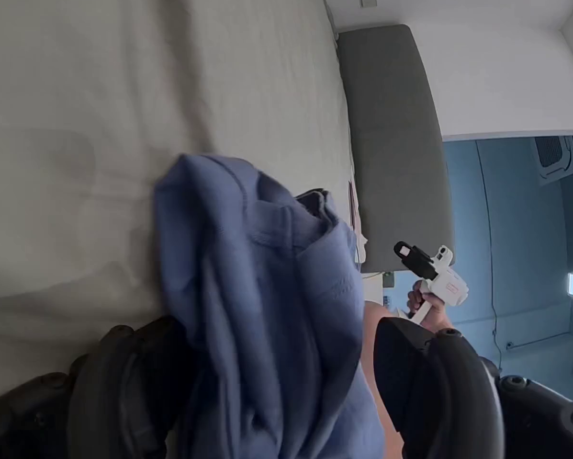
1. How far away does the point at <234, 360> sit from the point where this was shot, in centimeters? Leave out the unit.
9.0
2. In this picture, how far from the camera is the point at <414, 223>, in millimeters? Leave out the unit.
1236
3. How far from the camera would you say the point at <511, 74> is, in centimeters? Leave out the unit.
111.1
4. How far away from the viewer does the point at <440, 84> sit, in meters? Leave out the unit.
1.272
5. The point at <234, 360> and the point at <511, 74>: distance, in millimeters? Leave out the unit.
2009
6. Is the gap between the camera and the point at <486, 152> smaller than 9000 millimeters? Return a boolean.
True
